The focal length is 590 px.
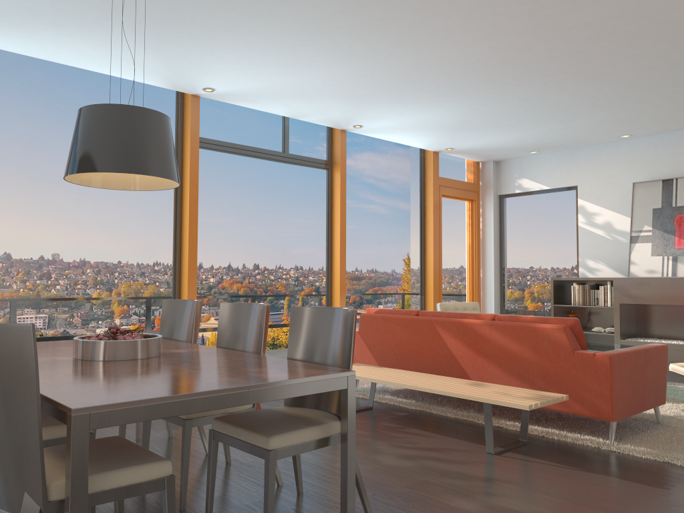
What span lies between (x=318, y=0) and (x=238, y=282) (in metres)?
3.68

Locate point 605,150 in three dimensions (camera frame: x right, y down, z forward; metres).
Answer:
(3.89, -1.49, 8.74)

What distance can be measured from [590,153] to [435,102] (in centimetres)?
341

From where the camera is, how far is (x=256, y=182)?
7.29 metres

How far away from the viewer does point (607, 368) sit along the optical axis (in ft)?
12.6

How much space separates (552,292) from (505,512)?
6196 mm

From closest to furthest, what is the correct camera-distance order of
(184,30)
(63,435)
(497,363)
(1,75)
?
(63,435)
(497,363)
(184,30)
(1,75)

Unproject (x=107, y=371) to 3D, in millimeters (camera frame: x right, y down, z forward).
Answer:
(-986, 507, 2495)

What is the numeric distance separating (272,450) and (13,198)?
172 inches

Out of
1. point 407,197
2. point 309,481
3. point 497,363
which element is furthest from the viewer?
point 407,197

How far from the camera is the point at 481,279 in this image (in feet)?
33.4

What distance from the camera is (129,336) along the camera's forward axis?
3003 mm

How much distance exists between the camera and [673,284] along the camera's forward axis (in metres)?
7.36

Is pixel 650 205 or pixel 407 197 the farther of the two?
pixel 407 197

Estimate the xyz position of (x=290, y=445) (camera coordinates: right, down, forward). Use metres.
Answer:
(-0.21, 0.79, 2.42)

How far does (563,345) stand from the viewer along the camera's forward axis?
4.03m

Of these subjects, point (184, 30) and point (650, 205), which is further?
point (650, 205)

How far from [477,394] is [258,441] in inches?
76.7

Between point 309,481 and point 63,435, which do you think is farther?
point 309,481

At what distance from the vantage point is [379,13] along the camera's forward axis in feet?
14.9

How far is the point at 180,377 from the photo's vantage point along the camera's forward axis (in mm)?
2349

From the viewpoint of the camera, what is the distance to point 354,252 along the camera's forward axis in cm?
837

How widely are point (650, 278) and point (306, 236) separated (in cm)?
445
